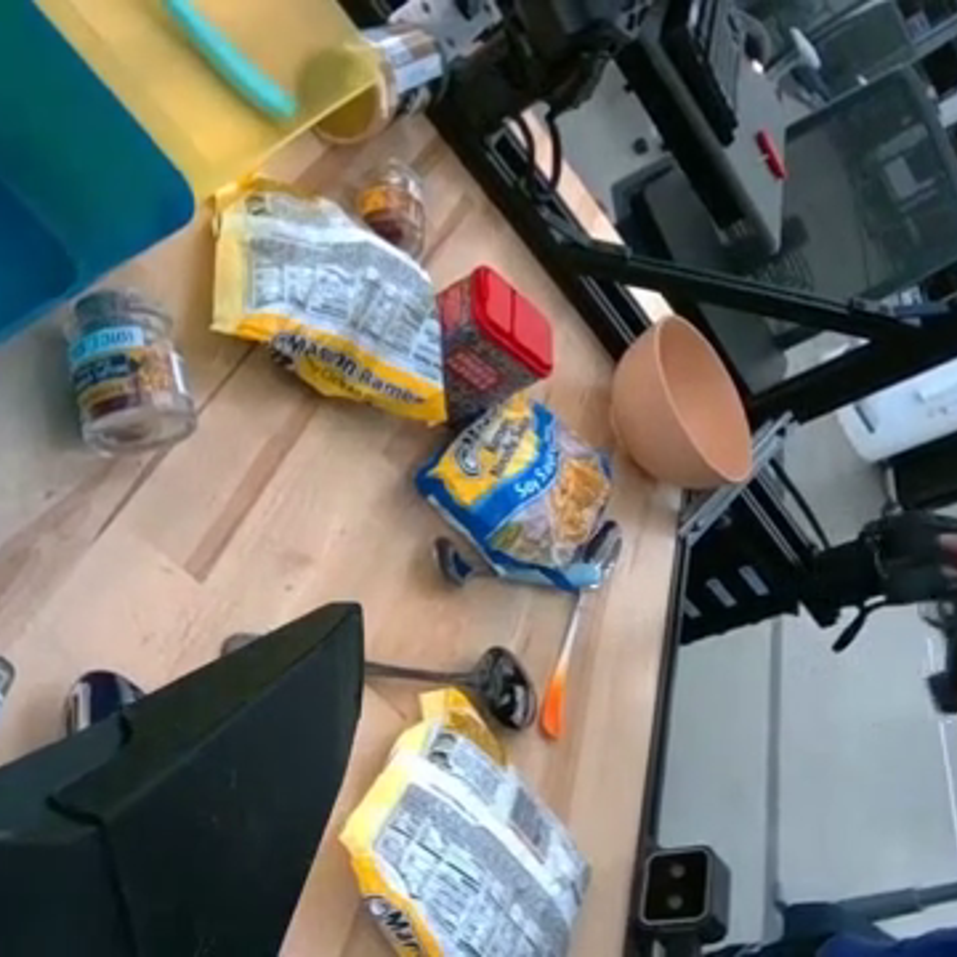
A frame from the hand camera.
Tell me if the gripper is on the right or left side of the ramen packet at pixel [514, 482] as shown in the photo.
right

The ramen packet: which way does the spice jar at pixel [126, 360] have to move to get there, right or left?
right

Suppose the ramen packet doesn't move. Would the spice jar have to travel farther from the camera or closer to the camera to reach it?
farther

